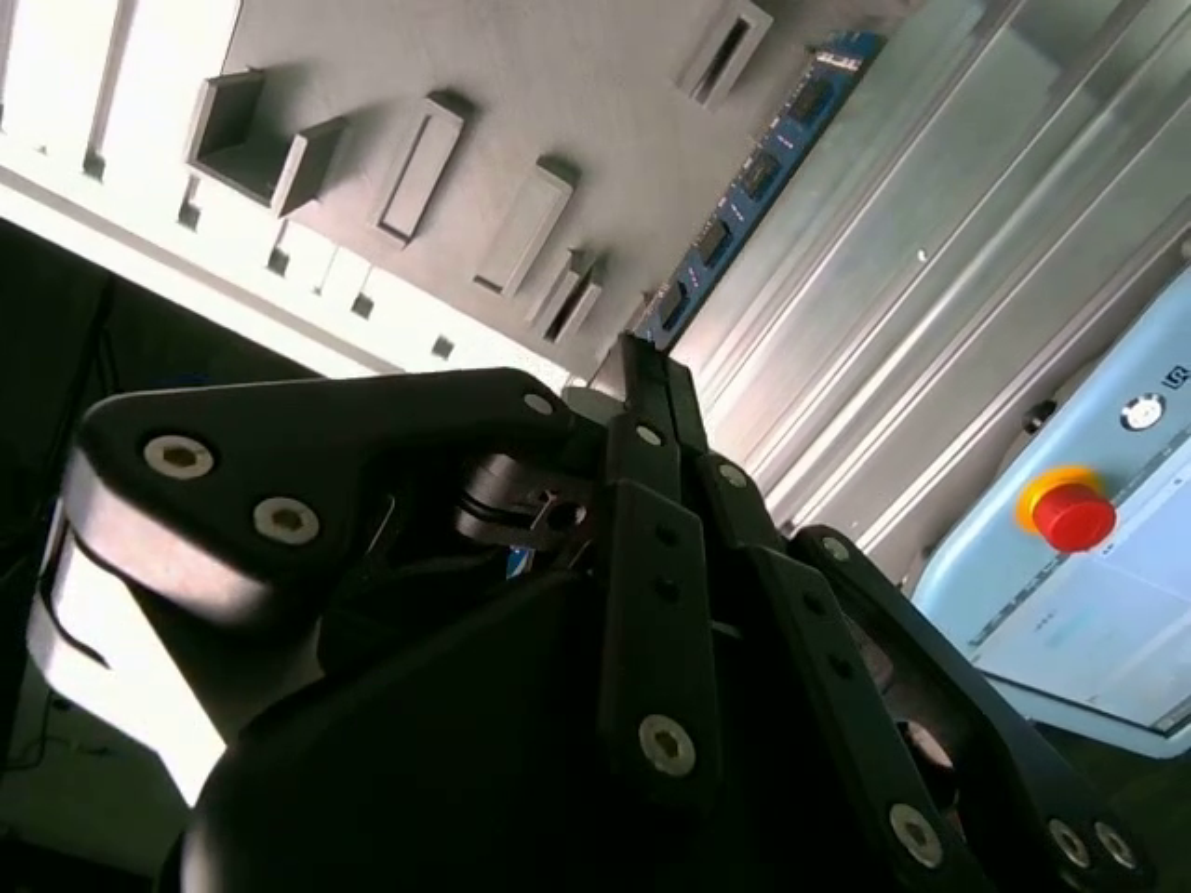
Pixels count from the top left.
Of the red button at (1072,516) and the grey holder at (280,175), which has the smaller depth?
The grey holder
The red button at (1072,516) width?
3.0 centimeters
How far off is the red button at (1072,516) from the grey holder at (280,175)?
33.7 centimeters
